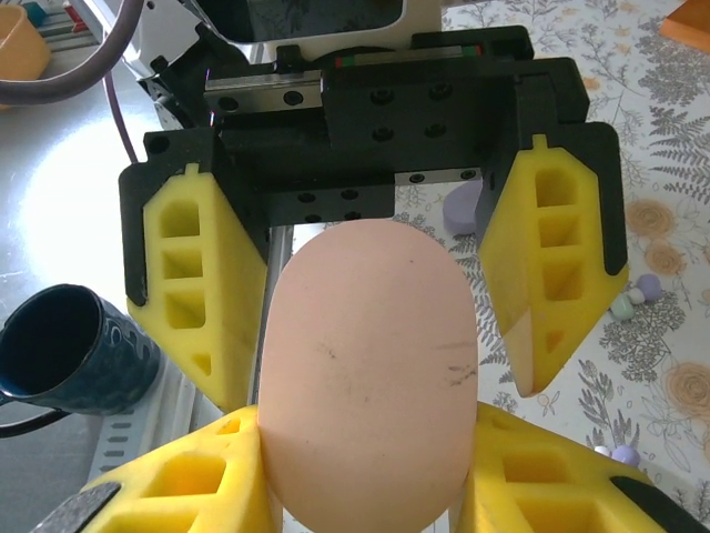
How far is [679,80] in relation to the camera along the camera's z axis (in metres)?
0.440

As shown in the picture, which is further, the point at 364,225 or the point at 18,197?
the point at 18,197

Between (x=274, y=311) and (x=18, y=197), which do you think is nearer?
(x=274, y=311)

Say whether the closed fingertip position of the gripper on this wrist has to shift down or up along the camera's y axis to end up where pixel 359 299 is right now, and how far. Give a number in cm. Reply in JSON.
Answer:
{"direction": "up", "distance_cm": 2.9}

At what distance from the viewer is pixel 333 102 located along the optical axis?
12.1 cm

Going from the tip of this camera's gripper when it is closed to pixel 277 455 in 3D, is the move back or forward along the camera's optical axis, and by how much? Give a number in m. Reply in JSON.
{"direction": "back", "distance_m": 0.020}

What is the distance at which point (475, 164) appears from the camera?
0.147 metres

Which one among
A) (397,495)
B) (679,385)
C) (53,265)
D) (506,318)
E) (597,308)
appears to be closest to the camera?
(397,495)

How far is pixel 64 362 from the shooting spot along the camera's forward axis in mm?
363

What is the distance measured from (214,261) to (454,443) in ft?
0.241

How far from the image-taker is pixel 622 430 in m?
0.299

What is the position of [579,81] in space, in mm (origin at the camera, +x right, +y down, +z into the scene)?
(60, -50, 116)

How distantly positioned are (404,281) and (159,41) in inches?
13.90

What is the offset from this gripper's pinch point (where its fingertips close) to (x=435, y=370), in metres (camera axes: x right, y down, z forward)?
(0.013, -0.017, -0.015)

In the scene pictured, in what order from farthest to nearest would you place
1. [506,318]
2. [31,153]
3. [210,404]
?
[31,153] > [210,404] > [506,318]

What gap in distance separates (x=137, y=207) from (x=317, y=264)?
6.0cm

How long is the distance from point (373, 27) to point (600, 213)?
0.077m

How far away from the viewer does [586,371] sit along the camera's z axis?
322 mm

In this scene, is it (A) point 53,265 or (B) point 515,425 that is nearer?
(B) point 515,425

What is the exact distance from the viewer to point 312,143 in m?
0.134

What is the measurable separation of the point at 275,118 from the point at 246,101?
0.010 metres

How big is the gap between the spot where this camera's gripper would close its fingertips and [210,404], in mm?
302

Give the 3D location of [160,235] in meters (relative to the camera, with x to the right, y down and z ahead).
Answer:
(-0.052, -0.008, 0.113)

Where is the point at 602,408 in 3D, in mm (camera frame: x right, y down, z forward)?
(176, 102, 308)

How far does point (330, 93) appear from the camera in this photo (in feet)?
0.396

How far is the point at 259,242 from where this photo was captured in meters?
0.147

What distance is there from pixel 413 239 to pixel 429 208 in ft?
1.119
